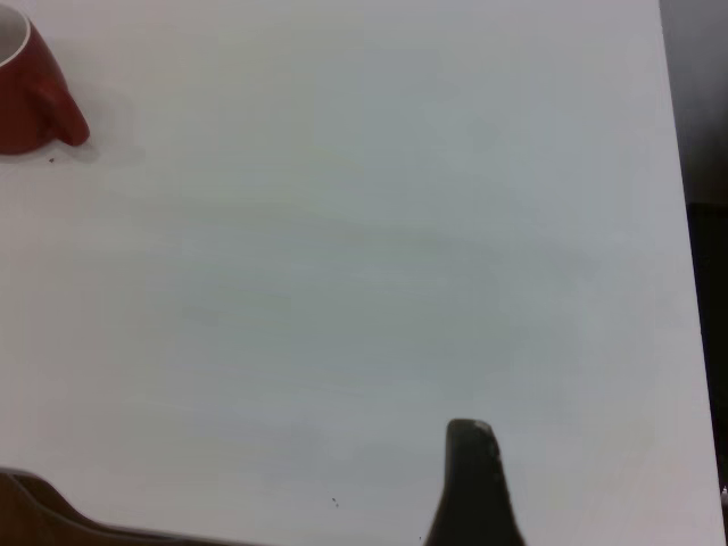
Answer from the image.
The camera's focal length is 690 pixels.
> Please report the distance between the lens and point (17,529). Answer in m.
0.429
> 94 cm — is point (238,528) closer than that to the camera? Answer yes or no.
yes
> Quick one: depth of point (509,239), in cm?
54.6
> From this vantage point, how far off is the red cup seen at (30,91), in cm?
50.3
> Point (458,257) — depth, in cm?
53.6
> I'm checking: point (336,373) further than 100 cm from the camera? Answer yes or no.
no
